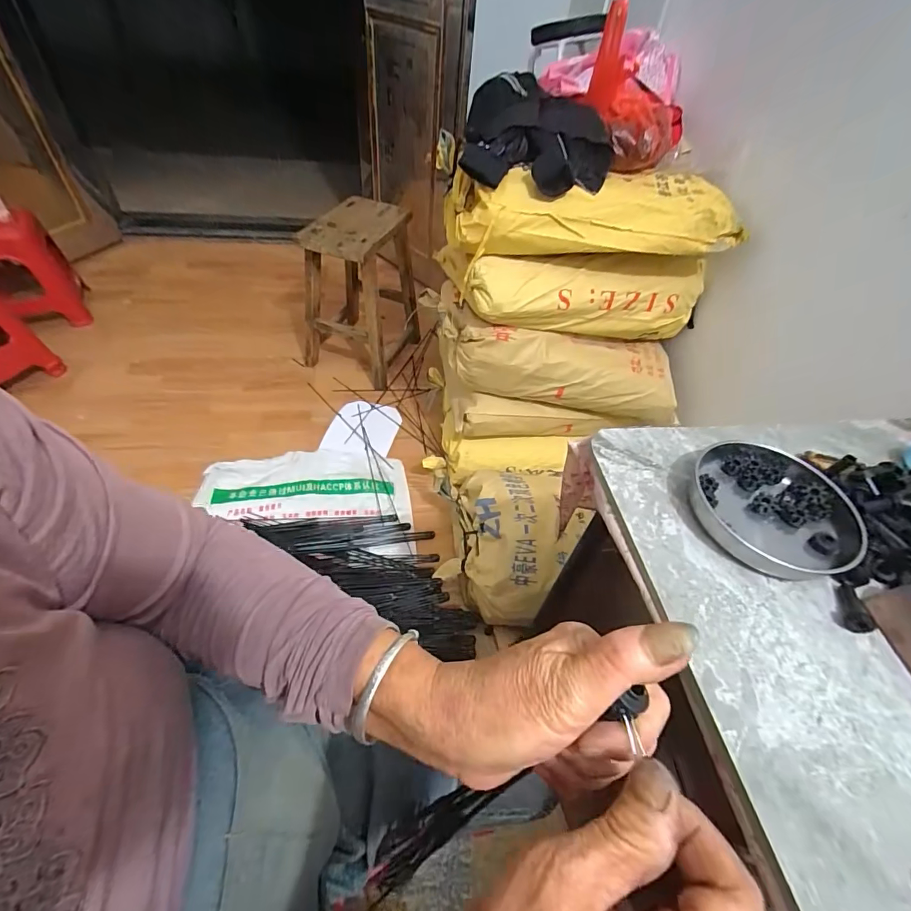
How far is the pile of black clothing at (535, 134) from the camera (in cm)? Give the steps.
Edges: (460, 152), (613, 151)
Physical size ≈ 32.2 cm
Size in pixels = √((613 − 460)² + (152 − 151)²) = 153 px
Focal length ≈ 440 px
Depth = focal length × physical size / size in pixels = 440 × 32.2 / 153 = 92.6 cm
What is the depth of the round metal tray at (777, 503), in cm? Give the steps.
Edges: (692, 472), (864, 558)
Physical size ≈ 17.6 cm
Size in pixels = √((864 − 692)² + (558 − 472)²) = 192 px
Depth = focal length × physical size / size in pixels = 440 × 17.6 / 192 = 40.3 cm
